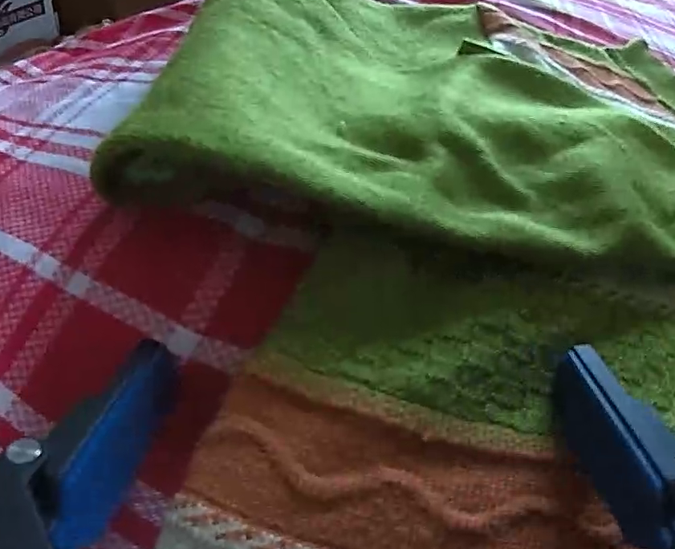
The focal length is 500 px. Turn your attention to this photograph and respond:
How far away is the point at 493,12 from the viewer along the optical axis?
250mm

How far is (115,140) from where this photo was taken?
127mm

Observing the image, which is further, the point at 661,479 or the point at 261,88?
the point at 261,88

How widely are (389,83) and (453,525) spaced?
0.159 meters

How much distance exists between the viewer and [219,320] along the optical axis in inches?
4.90

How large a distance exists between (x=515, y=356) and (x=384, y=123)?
8.7cm

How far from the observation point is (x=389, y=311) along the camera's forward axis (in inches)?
4.60

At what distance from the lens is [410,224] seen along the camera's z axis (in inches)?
4.97

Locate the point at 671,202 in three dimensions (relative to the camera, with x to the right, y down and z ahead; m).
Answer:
(0.115, -0.022, 0.141)

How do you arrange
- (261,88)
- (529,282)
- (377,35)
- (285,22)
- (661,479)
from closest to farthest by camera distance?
(661,479) < (529,282) < (261,88) < (285,22) < (377,35)

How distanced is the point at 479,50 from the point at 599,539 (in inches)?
7.91

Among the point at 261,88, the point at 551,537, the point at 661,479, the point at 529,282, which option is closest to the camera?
the point at 661,479

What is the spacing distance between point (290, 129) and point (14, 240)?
9.8cm

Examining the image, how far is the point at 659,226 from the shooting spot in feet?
0.435

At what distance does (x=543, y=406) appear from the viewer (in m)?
0.104

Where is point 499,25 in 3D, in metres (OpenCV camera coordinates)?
(0.093, -0.141, 0.245)

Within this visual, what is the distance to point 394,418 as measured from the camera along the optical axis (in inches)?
3.94

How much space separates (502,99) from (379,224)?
3.31 inches

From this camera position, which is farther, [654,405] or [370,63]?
[370,63]

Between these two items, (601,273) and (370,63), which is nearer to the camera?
(601,273)

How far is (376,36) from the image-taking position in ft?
0.721

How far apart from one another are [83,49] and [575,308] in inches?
12.10

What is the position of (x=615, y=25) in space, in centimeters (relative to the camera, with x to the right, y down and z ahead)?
(25.5, -22.2, 35.6)
